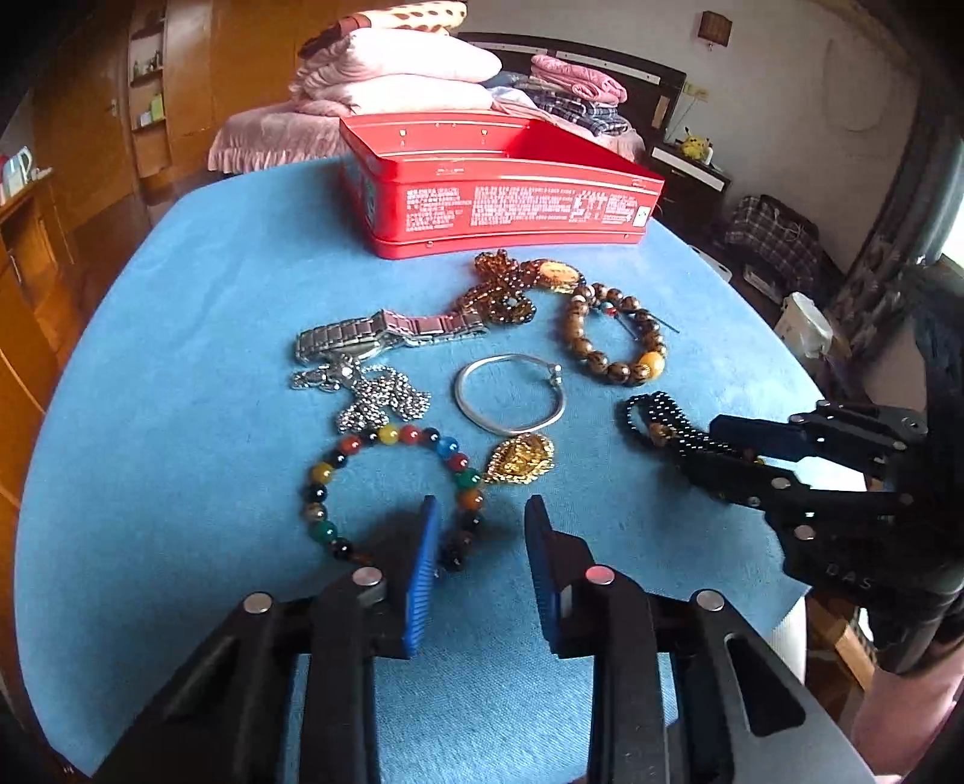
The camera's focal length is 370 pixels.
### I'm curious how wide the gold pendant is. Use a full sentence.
The true width of the gold pendant is 2.5 cm.

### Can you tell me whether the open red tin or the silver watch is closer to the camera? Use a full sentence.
Between the open red tin and the silver watch, the one that comes first in depth is the silver watch.

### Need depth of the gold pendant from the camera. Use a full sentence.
The estimated depth of the gold pendant from the camera is 14.0 cm.

